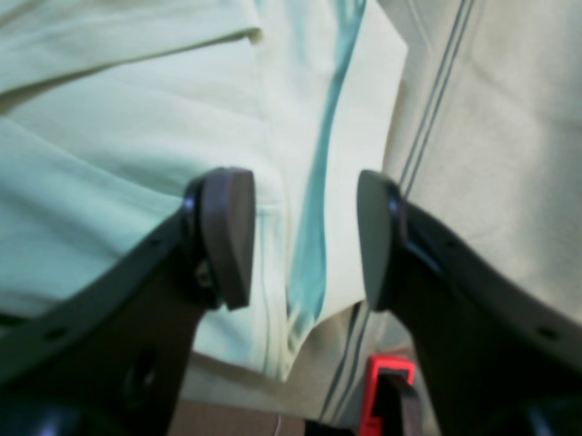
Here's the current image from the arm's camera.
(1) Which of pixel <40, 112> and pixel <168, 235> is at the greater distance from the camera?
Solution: I'd go with pixel <40, 112>.
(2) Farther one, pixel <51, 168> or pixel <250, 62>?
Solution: Pixel <250, 62>.
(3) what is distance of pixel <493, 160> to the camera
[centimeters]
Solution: Somewhere near 23.0 cm.
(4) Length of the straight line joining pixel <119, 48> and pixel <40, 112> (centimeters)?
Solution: Close to 4.8 cm.
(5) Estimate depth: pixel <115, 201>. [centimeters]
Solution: Pixel <115, 201> sits about 16.6 cm away.
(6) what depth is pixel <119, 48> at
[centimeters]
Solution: Somewhere near 16.9 cm.
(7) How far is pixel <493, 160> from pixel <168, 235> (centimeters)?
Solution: I'd say 23.1 cm.
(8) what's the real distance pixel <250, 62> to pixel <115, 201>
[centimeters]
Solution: The distance is about 10.2 cm.
